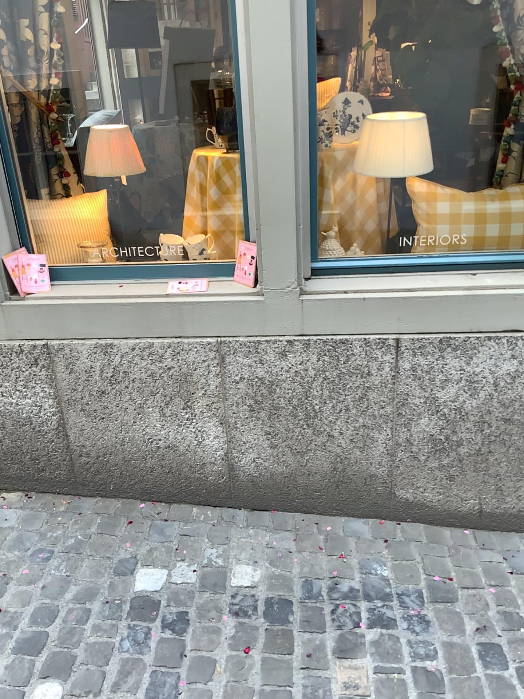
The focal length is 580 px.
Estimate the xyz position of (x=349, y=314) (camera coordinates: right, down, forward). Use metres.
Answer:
(0.30, -0.09, 1.98)

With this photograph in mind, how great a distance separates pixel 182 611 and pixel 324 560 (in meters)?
0.53

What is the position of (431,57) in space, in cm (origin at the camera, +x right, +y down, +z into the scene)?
(89, -148, 301)

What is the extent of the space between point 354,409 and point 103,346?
36.8 inches

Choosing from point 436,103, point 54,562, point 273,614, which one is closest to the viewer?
point 273,614

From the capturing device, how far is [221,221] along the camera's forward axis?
2.34 metres

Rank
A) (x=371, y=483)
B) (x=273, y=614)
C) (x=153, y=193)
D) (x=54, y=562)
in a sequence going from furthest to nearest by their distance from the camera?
(x=153, y=193)
(x=371, y=483)
(x=54, y=562)
(x=273, y=614)

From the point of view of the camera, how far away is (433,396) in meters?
2.05

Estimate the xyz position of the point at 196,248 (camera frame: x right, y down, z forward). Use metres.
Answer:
(-0.25, -0.36, 2.24)

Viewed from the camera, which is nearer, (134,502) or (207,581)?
(207,581)

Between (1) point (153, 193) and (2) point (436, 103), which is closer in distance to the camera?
(2) point (436, 103)

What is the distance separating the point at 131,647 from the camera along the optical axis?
5.64 feet

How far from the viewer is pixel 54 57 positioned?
2186mm

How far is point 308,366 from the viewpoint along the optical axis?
2.05m

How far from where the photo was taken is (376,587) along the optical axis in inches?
77.1

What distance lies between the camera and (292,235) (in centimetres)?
192

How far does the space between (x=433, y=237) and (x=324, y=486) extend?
3.33 ft

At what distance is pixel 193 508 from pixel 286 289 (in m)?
0.96

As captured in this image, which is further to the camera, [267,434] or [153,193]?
[153,193]

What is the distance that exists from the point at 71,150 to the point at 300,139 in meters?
1.00

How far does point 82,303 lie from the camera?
2.05 meters

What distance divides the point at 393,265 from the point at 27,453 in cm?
158

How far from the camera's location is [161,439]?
2211 mm
